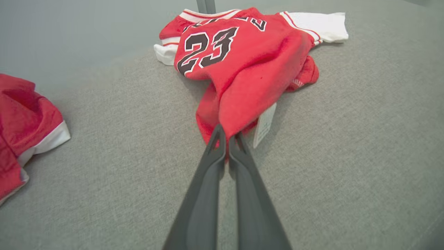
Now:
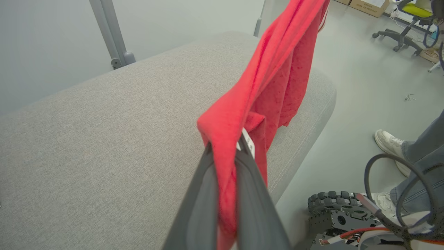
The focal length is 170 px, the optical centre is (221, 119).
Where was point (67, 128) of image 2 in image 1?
[149, 71]
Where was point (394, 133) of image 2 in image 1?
out of view
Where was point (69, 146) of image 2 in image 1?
[148, 88]
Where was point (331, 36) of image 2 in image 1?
out of view
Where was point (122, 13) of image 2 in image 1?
out of view
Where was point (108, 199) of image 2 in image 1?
[178, 159]
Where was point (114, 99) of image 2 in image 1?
hidden
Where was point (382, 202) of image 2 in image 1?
out of view
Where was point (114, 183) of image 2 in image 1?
[188, 139]
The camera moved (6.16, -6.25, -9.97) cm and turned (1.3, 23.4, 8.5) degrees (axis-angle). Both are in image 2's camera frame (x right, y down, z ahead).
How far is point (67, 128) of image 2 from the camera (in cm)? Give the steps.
Same point in image 1: (149, 71)
Lens distortion: too large to triangulate
Depth ≈ 30.0 cm
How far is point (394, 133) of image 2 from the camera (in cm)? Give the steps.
Same point in image 1: out of view, so can't triangulate
Depth ≈ 92.2 cm
